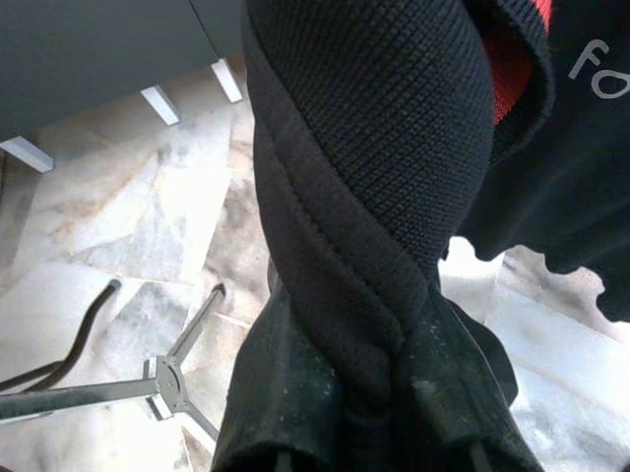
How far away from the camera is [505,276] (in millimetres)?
734

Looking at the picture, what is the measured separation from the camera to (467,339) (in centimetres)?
6.1

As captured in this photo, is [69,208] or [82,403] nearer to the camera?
[82,403]

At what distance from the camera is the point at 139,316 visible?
34.07 inches

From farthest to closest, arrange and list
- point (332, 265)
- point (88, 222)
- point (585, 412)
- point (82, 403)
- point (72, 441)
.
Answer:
1. point (88, 222)
2. point (72, 441)
3. point (585, 412)
4. point (82, 403)
5. point (332, 265)

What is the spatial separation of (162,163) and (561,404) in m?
1.008

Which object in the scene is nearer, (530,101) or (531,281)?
(530,101)

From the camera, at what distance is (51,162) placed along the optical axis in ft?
3.597

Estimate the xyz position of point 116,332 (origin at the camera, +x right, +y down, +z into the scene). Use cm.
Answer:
(-43.1, 20.1, 86.1)

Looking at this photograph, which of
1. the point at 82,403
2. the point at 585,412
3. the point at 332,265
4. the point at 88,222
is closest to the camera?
the point at 332,265

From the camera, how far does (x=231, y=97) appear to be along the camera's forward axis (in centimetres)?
103.6

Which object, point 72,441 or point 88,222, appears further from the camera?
point 88,222

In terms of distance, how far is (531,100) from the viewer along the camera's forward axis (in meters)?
0.066

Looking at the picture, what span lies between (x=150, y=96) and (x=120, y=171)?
22.0 centimetres

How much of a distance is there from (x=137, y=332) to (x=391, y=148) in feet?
2.991

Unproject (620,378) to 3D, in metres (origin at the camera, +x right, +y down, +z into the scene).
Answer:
(0.507, 0.224, 0.640)

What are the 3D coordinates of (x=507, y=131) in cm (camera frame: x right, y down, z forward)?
(3.5, -2.0, 7.0)

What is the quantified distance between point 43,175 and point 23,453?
71.0 cm

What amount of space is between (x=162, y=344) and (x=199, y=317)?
0.190 meters

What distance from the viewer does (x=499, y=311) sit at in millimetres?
715

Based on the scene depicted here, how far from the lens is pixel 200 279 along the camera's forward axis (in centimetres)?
87.1

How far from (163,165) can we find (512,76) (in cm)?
105.9

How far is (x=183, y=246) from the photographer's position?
0.914 meters
